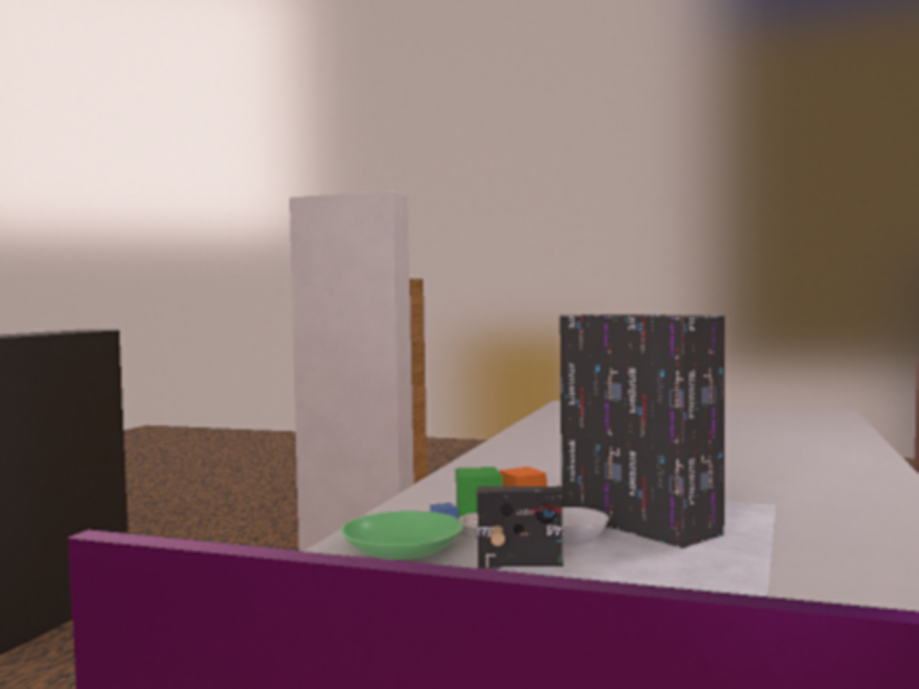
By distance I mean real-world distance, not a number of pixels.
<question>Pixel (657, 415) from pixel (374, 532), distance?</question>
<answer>approx. 14.0 inches</answer>
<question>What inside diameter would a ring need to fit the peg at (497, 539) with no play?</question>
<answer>approx. 0.5 inches</answer>
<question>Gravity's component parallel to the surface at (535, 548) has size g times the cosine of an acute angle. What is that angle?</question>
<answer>approx. 0 degrees</answer>
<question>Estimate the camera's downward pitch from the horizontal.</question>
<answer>approx. 4 degrees</answer>
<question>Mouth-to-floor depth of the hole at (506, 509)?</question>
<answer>approx. 0.4 inches</answer>
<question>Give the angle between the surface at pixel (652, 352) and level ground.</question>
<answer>approx. 90 degrees</answer>
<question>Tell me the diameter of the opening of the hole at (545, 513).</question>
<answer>approx. 0.9 inches</answer>
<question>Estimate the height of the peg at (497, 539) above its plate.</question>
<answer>approx. 0.9 inches</answer>
